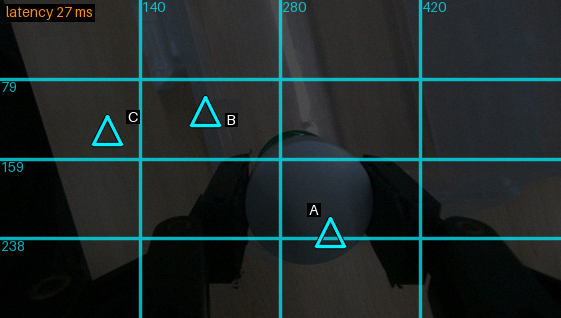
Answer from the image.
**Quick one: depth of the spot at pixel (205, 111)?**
About 16.4 cm

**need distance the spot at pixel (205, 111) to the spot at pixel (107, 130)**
About 13.8 cm

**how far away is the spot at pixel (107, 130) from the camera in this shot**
About 25.0 cm

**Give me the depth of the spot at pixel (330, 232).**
About 8.9 cm

